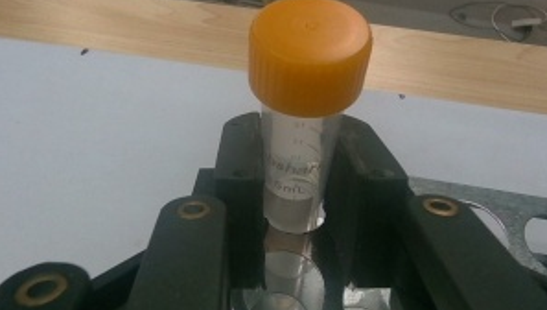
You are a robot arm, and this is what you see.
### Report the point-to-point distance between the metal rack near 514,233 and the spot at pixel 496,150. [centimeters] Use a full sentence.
The metal rack near 514,233 and the spot at pixel 496,150 sit about 5.5 cm from each other.

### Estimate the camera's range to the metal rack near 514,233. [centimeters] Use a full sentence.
The z-distance from the camera to the metal rack near 514,233 is 18.2 cm.

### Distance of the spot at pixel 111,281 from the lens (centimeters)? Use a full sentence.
The spot at pixel 111,281 appears at a camera distance of 6.7 cm.

